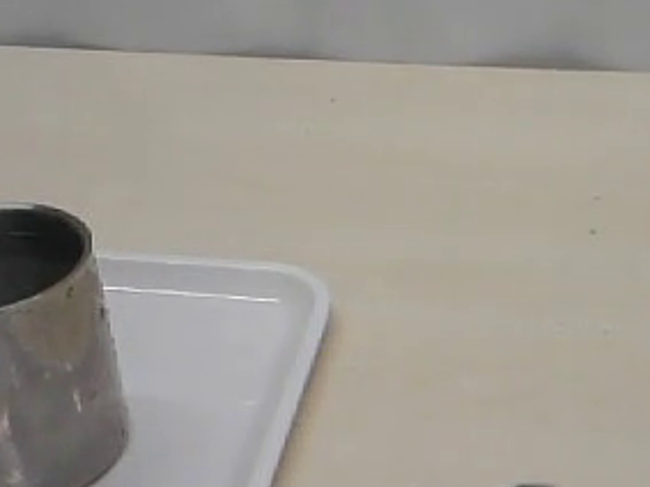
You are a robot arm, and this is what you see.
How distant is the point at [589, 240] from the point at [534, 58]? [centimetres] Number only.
19.5
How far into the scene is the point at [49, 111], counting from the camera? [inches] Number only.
25.1
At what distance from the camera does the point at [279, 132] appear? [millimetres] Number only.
615
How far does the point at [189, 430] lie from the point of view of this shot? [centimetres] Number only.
41.4
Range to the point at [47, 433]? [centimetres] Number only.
36.7
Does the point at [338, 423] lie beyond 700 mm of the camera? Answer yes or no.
No
